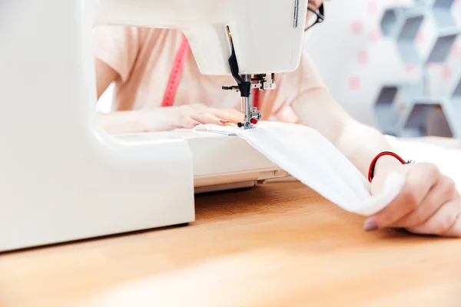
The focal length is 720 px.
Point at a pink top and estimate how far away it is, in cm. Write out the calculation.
Pixel: (192, 85)
Edge pixels: (95, 55), (323, 85)
Size in the image = √((323 − 95)² + (85 − 55)²) = 230 px
Physical size ≈ 41.9 cm
Distance from the camera = focal length × physical size ÷ size in the image = 720 × 41.9 ÷ 230 = 131.2 cm
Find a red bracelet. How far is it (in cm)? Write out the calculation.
Pixel: (379, 156)
Edge pixels: (368, 170), (397, 154)
Size in the image = √((397 − 368)² + (170 − 154)²) = 33 px
Physical size ≈ 4.7 cm
Distance from the camera = focal length × physical size ÷ size in the image = 720 × 4.7 ÷ 33 = 102.5 cm
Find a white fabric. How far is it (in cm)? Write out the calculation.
Pixel: (316, 164)
Edge pixels: (197, 126), (388, 203)
Size in the image = √((388 − 197)² + (203 − 126)²) = 206 px
Physical size ≈ 27.8 cm
Distance from the camera = focal length × physical size ÷ size in the image = 720 × 27.8 ÷ 206 = 97.2 cm
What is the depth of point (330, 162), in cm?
98.8
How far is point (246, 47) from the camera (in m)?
0.99
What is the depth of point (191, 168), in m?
0.98
